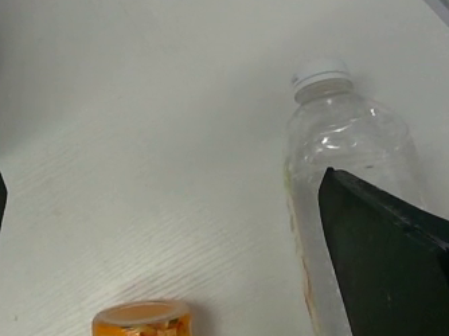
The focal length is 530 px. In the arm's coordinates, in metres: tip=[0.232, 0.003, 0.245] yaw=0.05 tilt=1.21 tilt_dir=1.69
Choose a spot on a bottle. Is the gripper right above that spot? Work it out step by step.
Bottle: at (340, 129)
Spot straight below the gripper: (232, 251)
Error right in the image ≈ 0.075 m
Error up in the image ≈ 0.065 m
Image right, in the arm's axes = (cos(yaw), sin(yaw)) = (cos(0.05), sin(0.05)) = (0.999, 0.050)
Image up, in the arm's axes = (-sin(yaw), cos(yaw)) = (-0.050, 0.999)
Move = error right × image right + error up × image up = 0.075 × (0.999, 0.050) + 0.065 × (-0.050, 0.999) = (0.072, 0.069) m
Goal = tip + move = (0.232, 0.003) + (0.072, 0.069) = (0.304, 0.072) m
Length of the move = √(0.072² + 0.069²) = 0.100 m
Lined up (within 0.02 m)? 0.100 ≥ 0.02, so no
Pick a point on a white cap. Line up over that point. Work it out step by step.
White cap: at (321, 69)
Spot straight below the gripper: (232, 251)
Error right in the image ≈ 0.071 m
Error up in the image ≈ 0.114 m
Image right, in the arm's axes = (cos(yaw), sin(yaw)) = (cos(0.05), sin(0.05)) = (0.999, 0.050)
Image up, in the arm's axes = (-sin(yaw), cos(yaw)) = (-0.050, 0.999)
Move = error right × image right + error up × image up = 0.071 × (0.999, 0.050) + 0.114 × (-0.050, 0.999) = (0.065, 0.117) m
Goal = tip + move = (0.232, 0.003) + (0.065, 0.117) = (0.297, 0.120) m
Length of the move = √(0.065² + 0.117²) = 0.134 m
Already lined up (within 0.02 m)? 0.134 ≥ 0.02, so no
